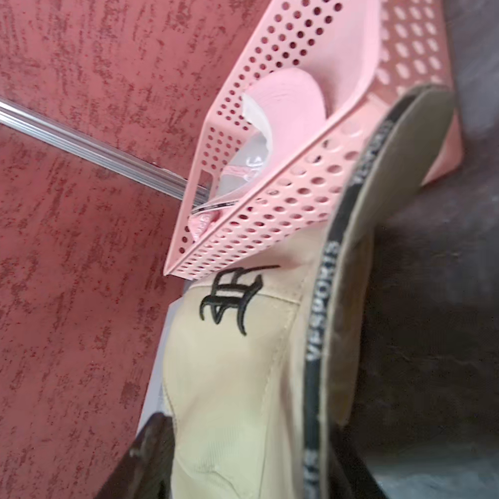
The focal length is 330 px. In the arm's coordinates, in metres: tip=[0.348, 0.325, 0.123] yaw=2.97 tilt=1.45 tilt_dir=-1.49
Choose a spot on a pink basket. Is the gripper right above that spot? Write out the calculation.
Pink basket: at (354, 24)
Where the gripper would land: (494, 485)
Error right in the picture ≈ 0.072 m (measured in the arm's xy plane; from this camera angle, the point appears left of the landing spot)
Error up in the picture ≈ 0.359 m
Picture right, in the arm's axes = (cos(yaw), sin(yaw)) = (cos(2.97), sin(2.97)) = (-0.985, 0.171)
Picture up, in the arm's axes = (-sin(yaw), cos(yaw)) = (-0.171, -0.985)
Move = error right × picture right + error up × picture up = 0.072 × (-0.985, 0.171) + 0.359 × (-0.171, -0.985) = (-0.132, -0.341) m
Target = tip + move = (0.348, 0.325) + (-0.132, -0.341) = (0.216, -0.016) m
Distance to move = √((-0.132)² + (-0.341)²) = 0.366 m
Lined up (within 0.02 m)? 0.366 ≥ 0.02, so no
